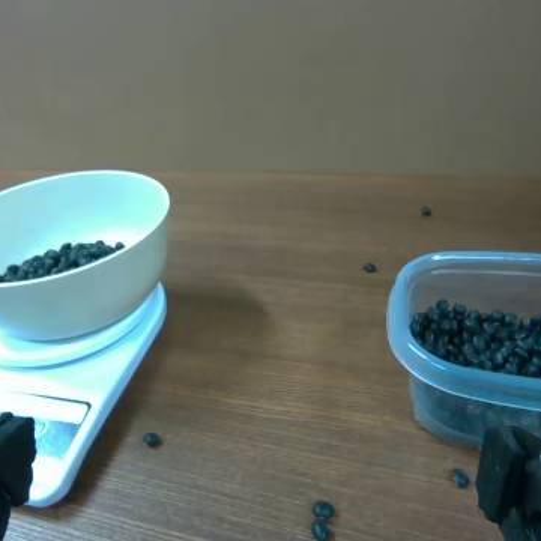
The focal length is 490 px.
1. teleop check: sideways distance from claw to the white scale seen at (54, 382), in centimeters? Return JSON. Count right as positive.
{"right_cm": -13.6}
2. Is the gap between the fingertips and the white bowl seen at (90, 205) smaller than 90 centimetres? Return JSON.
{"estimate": true}
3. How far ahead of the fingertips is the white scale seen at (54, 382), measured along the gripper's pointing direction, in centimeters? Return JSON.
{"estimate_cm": 19.0}
